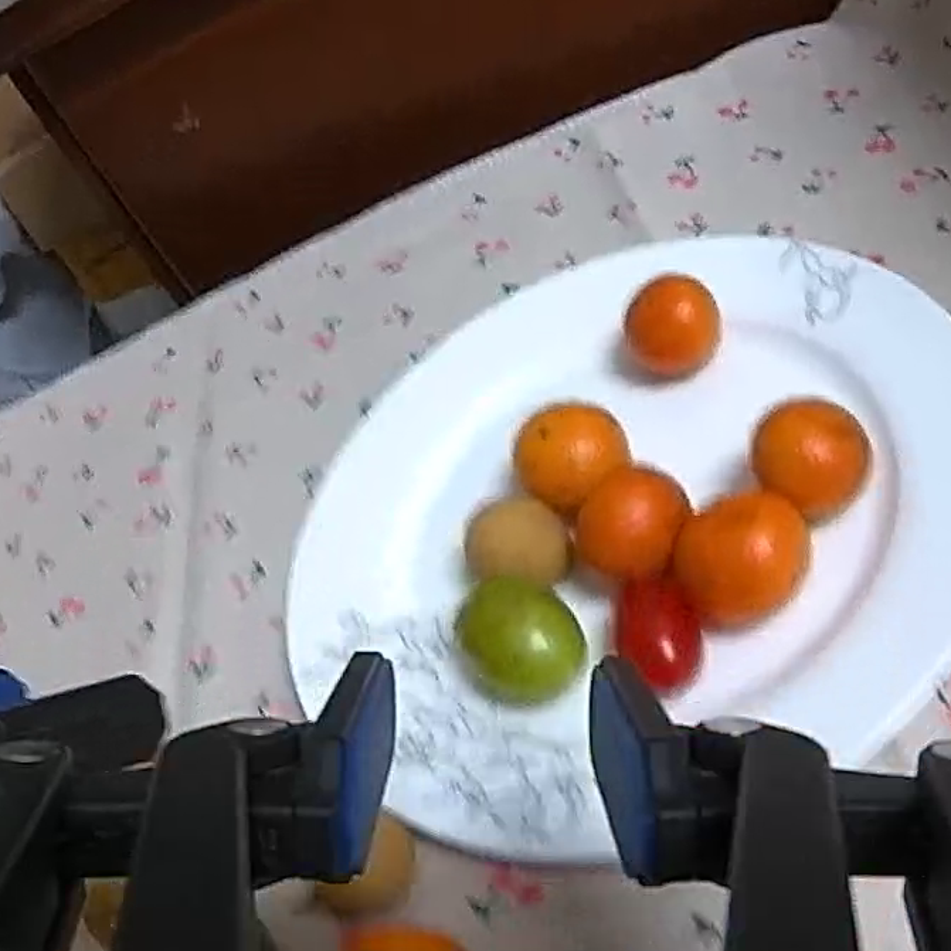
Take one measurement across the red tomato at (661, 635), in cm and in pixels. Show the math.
Real span ≈ 2.7 cm
Endpoints: (621, 590), (696, 675)
Span in pixels = √((696 − 621)² + (675 − 590)²) = 113 px
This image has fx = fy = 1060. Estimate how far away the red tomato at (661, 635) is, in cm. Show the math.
Depth = focal length × real span / span in pixels = 1060 × 2.7 / 113 = 25.3 cm
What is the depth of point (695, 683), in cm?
24.2
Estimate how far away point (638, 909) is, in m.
0.211
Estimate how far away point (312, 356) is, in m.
0.409
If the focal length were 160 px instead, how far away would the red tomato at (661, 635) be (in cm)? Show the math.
Depth = focal length × real span / span in pixels = 160 × 2.7 / 113 = 3.8 cm
